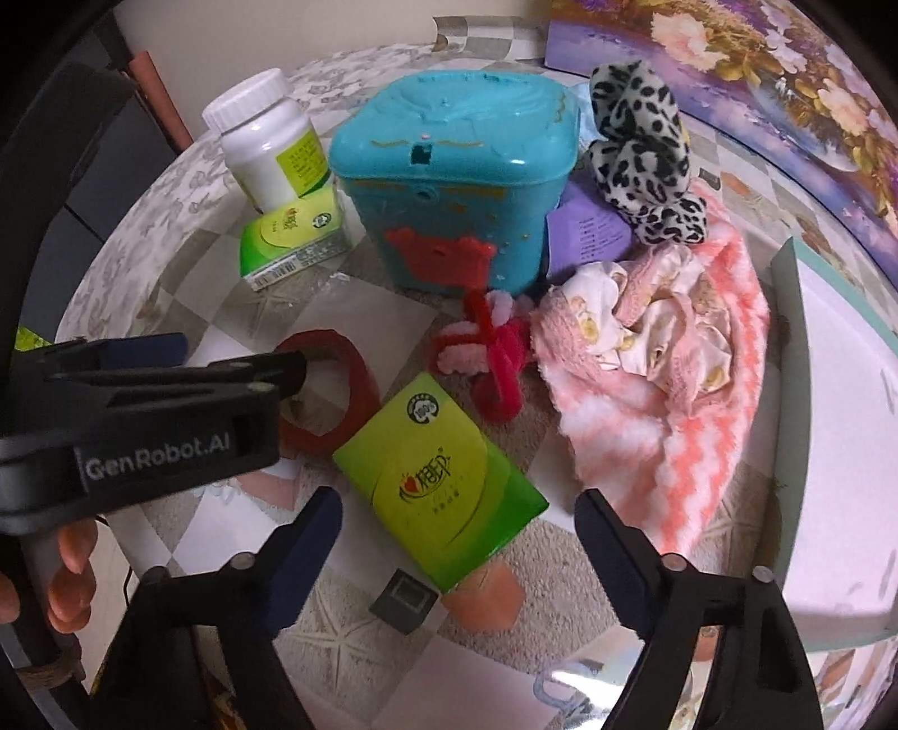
| the green tissue pack at pixel (453, 500) grasp width | 0.061 metres |
| the green tissue pack at pixel (453, 500) distance from lens | 0.106 metres |
| real distance the green tissue pack at pixel (453, 500) to the black-and-white spotted scrunchie at pixel (644, 176) | 0.119 metres |
